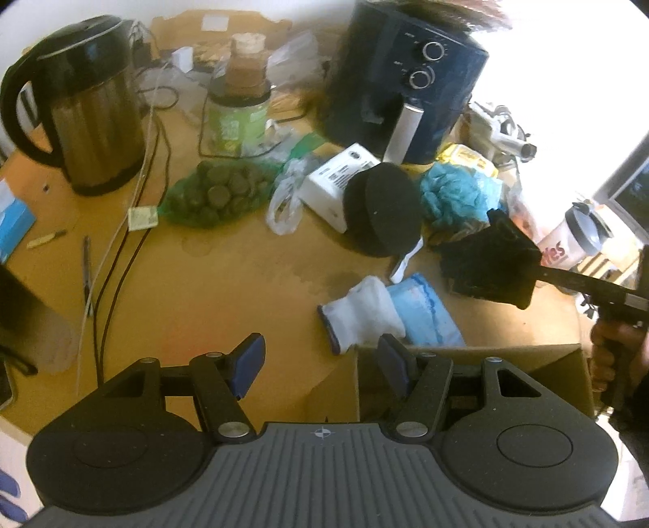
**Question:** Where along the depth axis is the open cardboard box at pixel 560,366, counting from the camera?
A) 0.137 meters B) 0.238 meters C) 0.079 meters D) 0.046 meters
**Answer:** B

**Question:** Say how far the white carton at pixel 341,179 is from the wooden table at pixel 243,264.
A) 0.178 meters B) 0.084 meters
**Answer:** A

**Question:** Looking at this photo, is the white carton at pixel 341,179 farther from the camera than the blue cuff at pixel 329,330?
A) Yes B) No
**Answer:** A

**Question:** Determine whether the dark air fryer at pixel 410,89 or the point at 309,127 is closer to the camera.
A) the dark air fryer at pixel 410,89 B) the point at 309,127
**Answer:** A

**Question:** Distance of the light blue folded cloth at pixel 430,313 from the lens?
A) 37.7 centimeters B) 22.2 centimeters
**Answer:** A

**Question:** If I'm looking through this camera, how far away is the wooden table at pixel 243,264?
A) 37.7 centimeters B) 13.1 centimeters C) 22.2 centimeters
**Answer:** A

